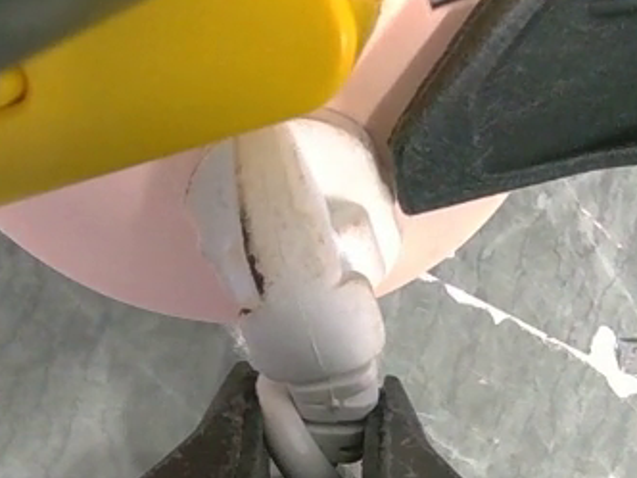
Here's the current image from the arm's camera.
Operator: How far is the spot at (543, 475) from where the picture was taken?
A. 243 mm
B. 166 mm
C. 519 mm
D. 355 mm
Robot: A. 243 mm
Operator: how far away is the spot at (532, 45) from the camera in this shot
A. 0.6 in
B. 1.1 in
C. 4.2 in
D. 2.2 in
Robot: C. 4.2 in
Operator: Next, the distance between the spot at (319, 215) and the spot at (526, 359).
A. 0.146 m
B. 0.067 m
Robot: A. 0.146 m
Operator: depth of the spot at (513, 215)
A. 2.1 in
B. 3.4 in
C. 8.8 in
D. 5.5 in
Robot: C. 8.8 in
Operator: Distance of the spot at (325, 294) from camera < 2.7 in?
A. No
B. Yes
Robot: A. No
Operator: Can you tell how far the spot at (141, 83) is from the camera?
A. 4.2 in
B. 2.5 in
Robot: B. 2.5 in
